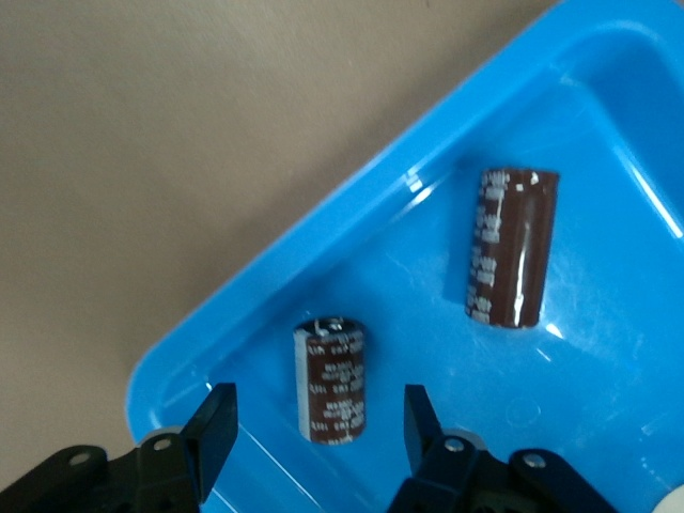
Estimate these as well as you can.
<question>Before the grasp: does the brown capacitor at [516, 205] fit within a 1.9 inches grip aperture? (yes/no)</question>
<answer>Yes</answer>
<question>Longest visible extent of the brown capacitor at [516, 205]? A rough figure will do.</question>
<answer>~2 inches</answer>
